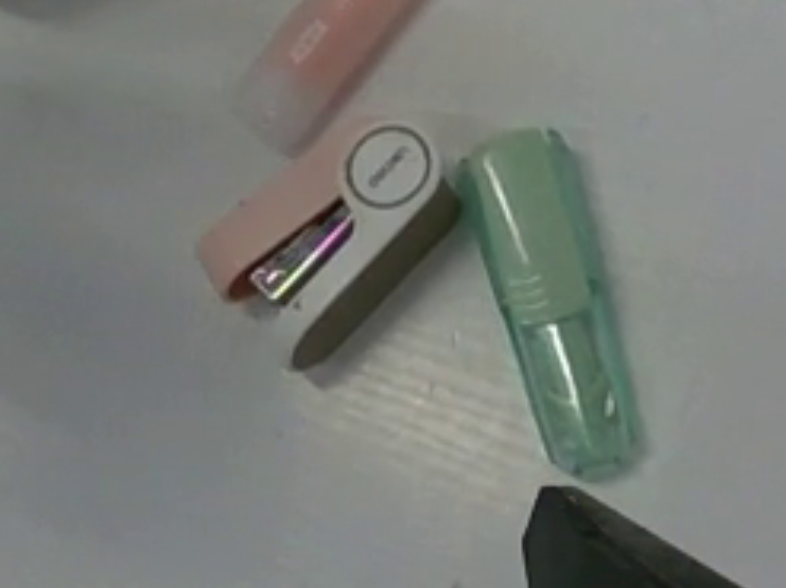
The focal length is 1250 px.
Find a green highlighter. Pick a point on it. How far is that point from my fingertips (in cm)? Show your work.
Where the fingertips would meet: at (179, 514), depth ≈ 14.9 cm
Green highlighter: at (523, 185), depth ≈ 29.9 cm
Forward = object depth - fingertip depth = 29.9 - 14.9 = 15.0 cm
Right of the fingertips ≈ 7.6 cm
Down from the fingertips ≈ -5.9 cm
Total distance = √(forward² + right² + down²) = √(15.0² + 7.6² + (-5.9)²) = 17.8 cm
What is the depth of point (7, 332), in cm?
36.0
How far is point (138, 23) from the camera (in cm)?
36.4
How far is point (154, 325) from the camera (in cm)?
34.3
